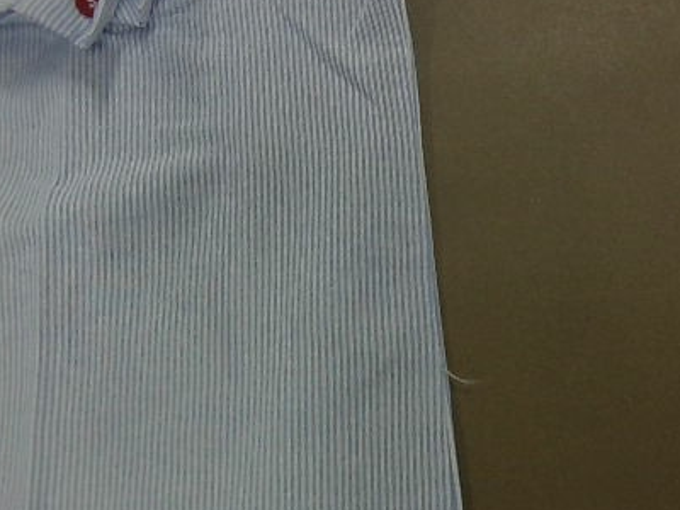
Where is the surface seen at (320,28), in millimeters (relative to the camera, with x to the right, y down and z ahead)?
(-8, -93, 324)

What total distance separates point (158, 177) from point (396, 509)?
0.512 ft

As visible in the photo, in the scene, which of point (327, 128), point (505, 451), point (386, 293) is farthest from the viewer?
point (327, 128)

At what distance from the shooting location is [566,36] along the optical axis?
304 mm

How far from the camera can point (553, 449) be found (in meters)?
0.265

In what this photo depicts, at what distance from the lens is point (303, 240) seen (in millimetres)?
301

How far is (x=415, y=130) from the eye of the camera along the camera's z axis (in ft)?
0.999

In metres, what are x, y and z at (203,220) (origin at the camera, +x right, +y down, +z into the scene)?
(-0.053, -0.014, 0.311)

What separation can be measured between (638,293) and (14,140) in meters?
0.254

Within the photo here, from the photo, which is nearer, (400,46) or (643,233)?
(643,233)

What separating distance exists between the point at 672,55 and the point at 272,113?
0.156m

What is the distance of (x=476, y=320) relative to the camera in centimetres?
28.2

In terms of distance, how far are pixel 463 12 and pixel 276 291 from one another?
5.28 inches

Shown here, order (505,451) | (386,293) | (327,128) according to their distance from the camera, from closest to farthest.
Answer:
1. (505,451)
2. (386,293)
3. (327,128)

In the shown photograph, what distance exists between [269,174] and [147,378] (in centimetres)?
9.0

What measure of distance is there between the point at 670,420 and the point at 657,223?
0.232 ft

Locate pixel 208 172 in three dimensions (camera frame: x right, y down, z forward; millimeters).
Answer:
(-51, -32, 314)

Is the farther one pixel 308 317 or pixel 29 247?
pixel 29 247

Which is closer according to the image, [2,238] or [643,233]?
[643,233]

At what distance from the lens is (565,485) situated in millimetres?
262

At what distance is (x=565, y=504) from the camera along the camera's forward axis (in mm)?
260

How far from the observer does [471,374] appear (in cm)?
27.7

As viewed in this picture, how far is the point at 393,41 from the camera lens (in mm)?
315
